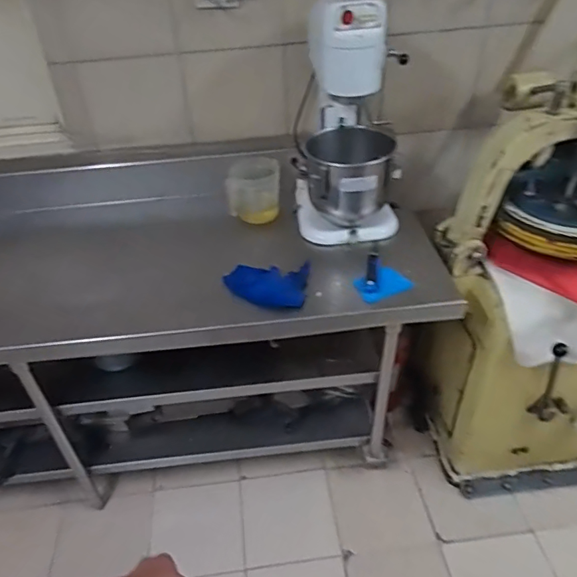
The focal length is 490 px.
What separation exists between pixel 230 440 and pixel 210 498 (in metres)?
0.200

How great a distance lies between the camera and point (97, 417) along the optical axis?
5.243 ft

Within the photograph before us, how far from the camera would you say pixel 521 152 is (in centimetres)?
116.9

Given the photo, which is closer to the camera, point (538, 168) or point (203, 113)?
point (538, 168)

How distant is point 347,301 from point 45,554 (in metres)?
1.308

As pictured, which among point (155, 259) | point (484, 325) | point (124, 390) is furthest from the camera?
point (155, 259)

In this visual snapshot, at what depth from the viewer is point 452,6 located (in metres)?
1.387

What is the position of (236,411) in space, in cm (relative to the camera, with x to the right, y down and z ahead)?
(-17.8, 41.7, 166.7)

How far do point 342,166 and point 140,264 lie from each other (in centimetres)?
95.0

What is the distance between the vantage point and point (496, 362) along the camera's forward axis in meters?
1.387

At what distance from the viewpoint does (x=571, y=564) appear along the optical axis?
146.0cm

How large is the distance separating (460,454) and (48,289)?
5.052 feet

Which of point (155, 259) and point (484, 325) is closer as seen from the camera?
point (484, 325)

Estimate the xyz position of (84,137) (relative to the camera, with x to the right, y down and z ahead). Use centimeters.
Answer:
(-64.6, -47.7, 155.2)

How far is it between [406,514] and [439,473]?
0.209 m

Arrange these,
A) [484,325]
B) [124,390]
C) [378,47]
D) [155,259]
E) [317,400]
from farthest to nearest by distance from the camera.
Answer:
[155,259] > [317,400] > [124,390] > [484,325] > [378,47]

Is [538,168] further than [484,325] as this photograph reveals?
No

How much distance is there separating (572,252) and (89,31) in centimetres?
140.1

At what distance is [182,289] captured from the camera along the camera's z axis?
190.5cm

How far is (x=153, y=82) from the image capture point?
145.1 cm

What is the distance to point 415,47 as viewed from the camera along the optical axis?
1.462m

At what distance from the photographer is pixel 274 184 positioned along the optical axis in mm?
1456

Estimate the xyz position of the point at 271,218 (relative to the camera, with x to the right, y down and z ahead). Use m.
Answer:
(-0.052, -0.219, 1.542)
